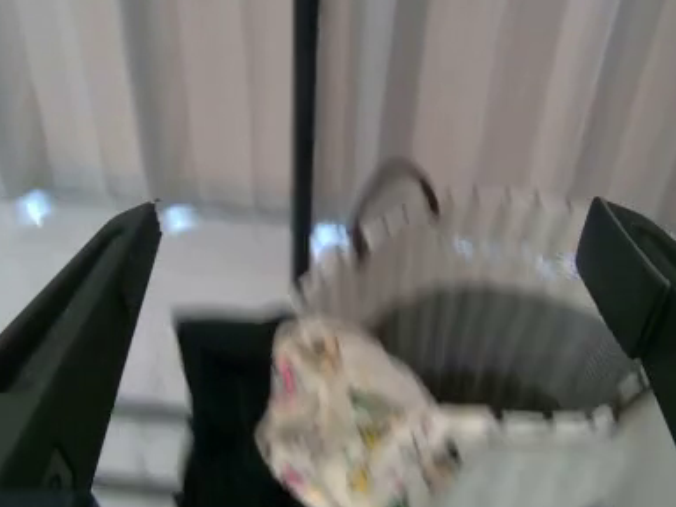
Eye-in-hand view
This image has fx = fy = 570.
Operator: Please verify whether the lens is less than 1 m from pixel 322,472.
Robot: Yes.
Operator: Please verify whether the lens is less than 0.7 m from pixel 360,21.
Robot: No.
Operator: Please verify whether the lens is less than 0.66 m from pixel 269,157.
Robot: No.
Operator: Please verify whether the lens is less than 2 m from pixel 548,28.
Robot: Yes.
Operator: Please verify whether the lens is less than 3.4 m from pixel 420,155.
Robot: Yes.
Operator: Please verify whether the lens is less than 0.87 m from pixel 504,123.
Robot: No.
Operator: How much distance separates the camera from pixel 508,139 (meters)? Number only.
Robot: 1.32
